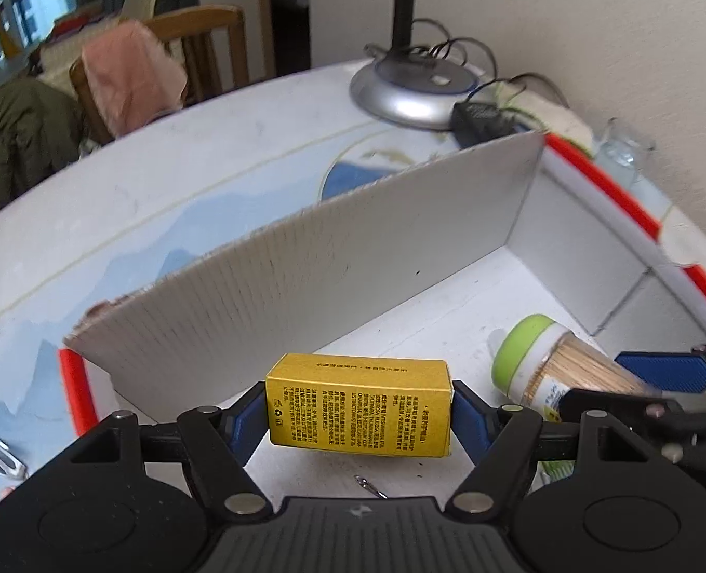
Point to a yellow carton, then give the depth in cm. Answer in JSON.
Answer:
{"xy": [360, 406], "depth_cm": 12.7}

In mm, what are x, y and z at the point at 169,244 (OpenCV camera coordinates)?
(-150, -35, 292)

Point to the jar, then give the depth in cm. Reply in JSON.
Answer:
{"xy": [556, 366], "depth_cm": 15.0}

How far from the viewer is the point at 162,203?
0.32 meters

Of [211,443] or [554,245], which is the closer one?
[211,443]

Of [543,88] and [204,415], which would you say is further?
[543,88]

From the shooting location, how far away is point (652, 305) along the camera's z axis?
7.22 inches

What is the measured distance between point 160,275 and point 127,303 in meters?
0.16

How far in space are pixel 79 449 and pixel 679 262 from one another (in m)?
0.46

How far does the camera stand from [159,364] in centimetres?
15.9

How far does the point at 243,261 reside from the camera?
15.2 centimetres

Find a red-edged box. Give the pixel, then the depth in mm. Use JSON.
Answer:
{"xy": [618, 194], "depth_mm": 179}

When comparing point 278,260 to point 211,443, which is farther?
point 278,260

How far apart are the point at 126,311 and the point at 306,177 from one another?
240 millimetres

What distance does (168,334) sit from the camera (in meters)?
0.15

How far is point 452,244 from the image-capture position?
0.790 ft

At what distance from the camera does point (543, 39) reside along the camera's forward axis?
442mm

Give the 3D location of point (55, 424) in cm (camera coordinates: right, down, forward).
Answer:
(-20.7, 9.4, 19.9)

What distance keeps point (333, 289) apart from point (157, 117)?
915 millimetres

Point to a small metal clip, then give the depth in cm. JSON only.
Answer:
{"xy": [370, 488], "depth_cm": 18.9}

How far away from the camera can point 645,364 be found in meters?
0.15
